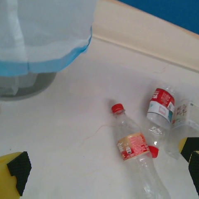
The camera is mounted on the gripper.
<question>Looking at the image, does the red cap at pixel [153, 151] sit to the right of the end effector? Yes or no?</question>
<answer>yes</answer>
<question>How far would my fingertips travel in a straight line to get to the bin at pixel [10, 85] (cm)?</question>
<answer>28.2 cm</answer>
<question>remaining end effector advance to the red cap at pixel [153, 151] (cm)?</question>
<answer>22.1 cm</answer>
